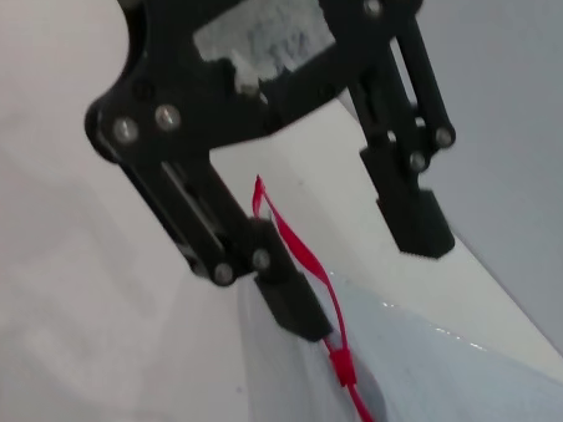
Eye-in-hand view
The camera is separated from the point at [248, 402] by 36.2 cm.
The range from the camera to the point at [132, 417] is 33.5 cm.
The segment joining the point at [449, 349] and the point at [267, 184] has a length of 14.9 cm.
